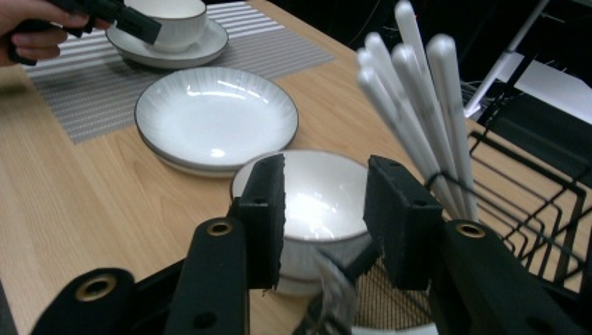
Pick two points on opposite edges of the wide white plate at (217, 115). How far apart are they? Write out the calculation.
Actual span ≈ 17.3 cm
Edge pixels: (136, 121), (296, 121)
Apparent span = 296 − 136 = 160 px
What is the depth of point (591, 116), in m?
1.447
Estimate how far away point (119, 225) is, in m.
0.270
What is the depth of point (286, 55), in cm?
55.7
